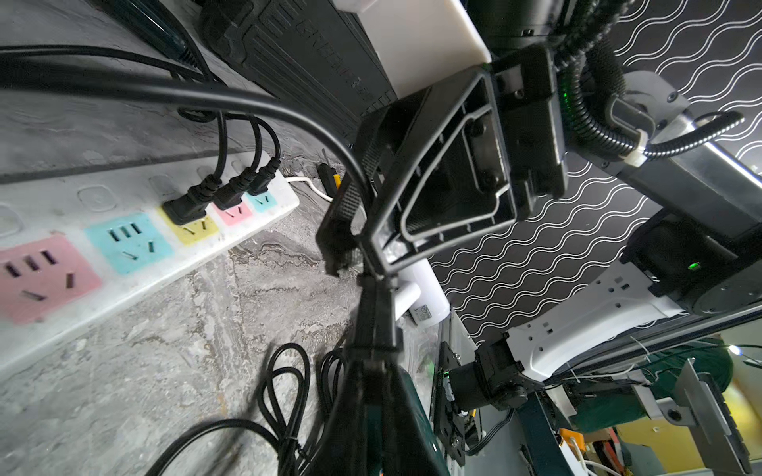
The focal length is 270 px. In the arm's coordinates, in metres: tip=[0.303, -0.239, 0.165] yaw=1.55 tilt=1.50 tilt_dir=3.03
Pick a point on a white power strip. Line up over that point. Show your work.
White power strip: pixel (93, 248)
Where the gripper would land: (375, 375)
Offset right in the picture ≈ -0.101 m
Offset up in the picture ≈ 0.067 m
Picture right, in the arm's axes = (cos(yaw), sin(yaw)) = (cos(1.55), sin(1.55)) = (0.021, 1.000)
Picture up, in the arm's axes = (-sin(yaw), cos(yaw)) = (-1.000, 0.021)
Move = offset right × picture right + offset up × picture up = -0.101 × (0.021, 1.000) + 0.067 × (-1.000, 0.021) = (-0.069, -0.100) m
New position = tip + move = (0.303, -0.239) + (-0.069, -0.100) = (0.234, -0.339) m
Length of the move = √((-0.069)² + (-0.100)²) = 0.121 m
Already lined up (within 0.02 m)? 0.121 ≥ 0.02, so no
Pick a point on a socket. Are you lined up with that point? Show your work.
Socket: pixel (128, 238)
Where the gripper would land: (375, 375)
Offset right in the picture ≈ -0.094 m
Offset up in the picture ≈ 0.082 m
Picture right, in the arm's axes = (cos(yaw), sin(yaw)) = (cos(1.55), sin(1.55)) = (0.021, 1.000)
Picture up, in the arm's axes = (-sin(yaw), cos(yaw)) = (-1.000, 0.021)
Move = offset right × picture right + offset up × picture up = -0.094 × (0.021, 1.000) + 0.082 × (-1.000, 0.021) = (-0.084, -0.092) m
New position = tip + move = (0.303, -0.239) + (-0.084, -0.092) = (0.219, -0.331) m
Length of the move = √((-0.084)² + (-0.092)²) = 0.125 m
Lined up (within 0.02 m)? 0.125 ≥ 0.02, so no
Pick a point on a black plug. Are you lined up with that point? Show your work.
Black plug: pixel (186, 209)
Where the gripper would land: (375, 375)
Offset right in the picture ≈ -0.083 m
Offset up in the picture ≈ 0.116 m
Picture right, in the arm's axes = (cos(yaw), sin(yaw)) = (cos(1.55), sin(1.55)) = (0.021, 1.000)
Picture up, in the arm's axes = (-sin(yaw), cos(yaw)) = (-1.000, 0.021)
Move = offset right × picture right + offset up × picture up = -0.083 × (0.021, 1.000) + 0.116 × (-1.000, 0.021) = (-0.118, -0.081) m
New position = tip + move = (0.303, -0.239) + (-0.118, -0.081) = (0.185, -0.320) m
Length of the move = √((-0.118)² + (-0.081)²) = 0.143 m
Lined up (within 0.02 m)? 0.143 ≥ 0.02, so no
